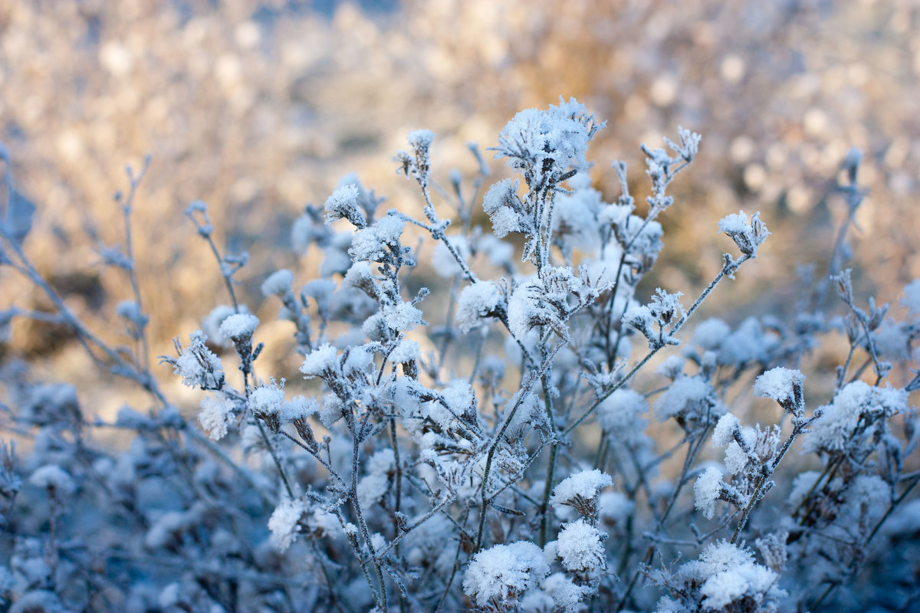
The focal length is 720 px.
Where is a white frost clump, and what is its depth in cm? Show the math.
Position in the image: (854, 414)
Edges: (802, 447), (903, 390)
Size in the image = √((903 - 802)² + (447 - 390)²) = 116 px
Real size ≈ 3.8 cm
Distance from the camera = focal length · real size / size in the image = 720 · 3.8 / 116 = 23.6 cm
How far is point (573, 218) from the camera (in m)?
0.28
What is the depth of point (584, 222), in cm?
28.6
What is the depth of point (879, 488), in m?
0.28
